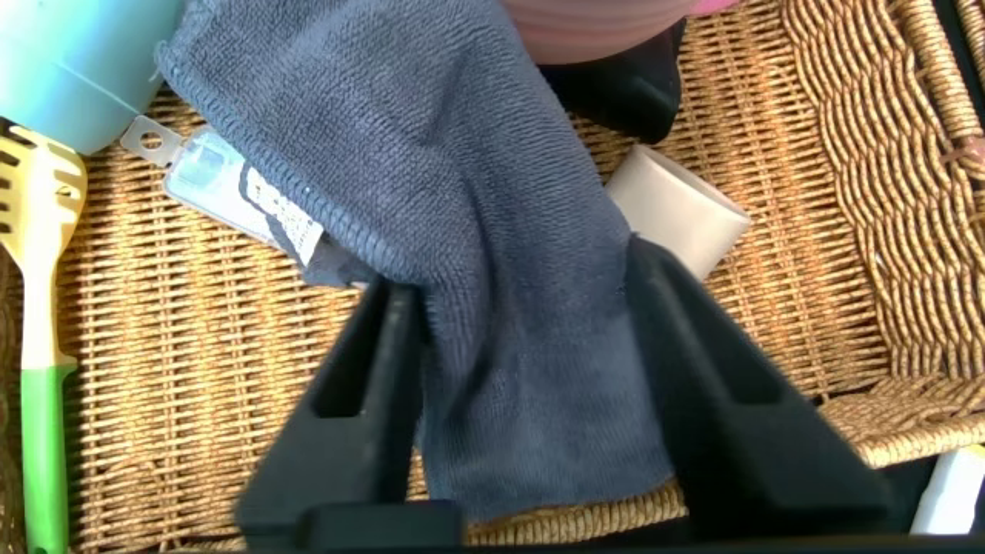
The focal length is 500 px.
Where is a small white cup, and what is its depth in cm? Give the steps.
Location: (679, 213)
Edge pixels: (619, 168), (729, 250)
Apparent size = √((729 - 619)² + (250 - 168)²) = 137 px
Actual size ≈ 5.4 cm
Depth = focal length × actual size / apparent size = 500 × 5.4 / 137 = 19.7 cm
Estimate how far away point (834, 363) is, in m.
0.231
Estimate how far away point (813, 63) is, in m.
0.247
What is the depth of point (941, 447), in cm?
16.4
